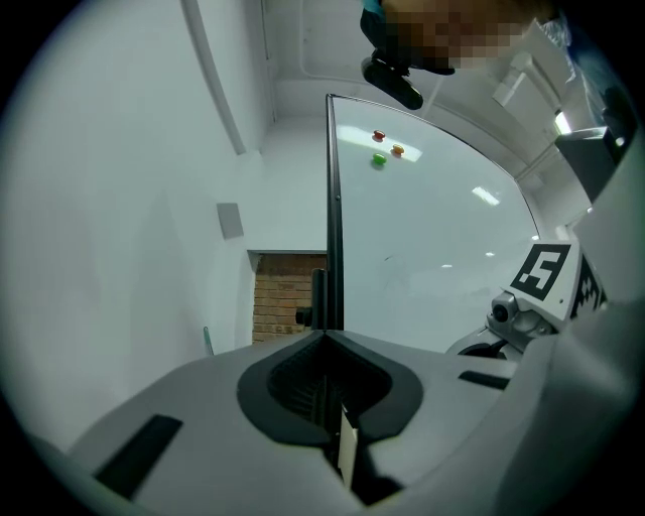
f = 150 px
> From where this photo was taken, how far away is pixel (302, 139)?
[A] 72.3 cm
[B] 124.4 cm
[B]
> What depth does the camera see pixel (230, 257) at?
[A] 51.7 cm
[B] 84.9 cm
[B]
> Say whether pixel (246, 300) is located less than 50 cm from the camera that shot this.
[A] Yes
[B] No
[B]
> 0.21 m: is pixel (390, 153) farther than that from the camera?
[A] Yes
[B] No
[A]
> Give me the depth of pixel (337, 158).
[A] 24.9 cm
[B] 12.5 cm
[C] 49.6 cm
[A]
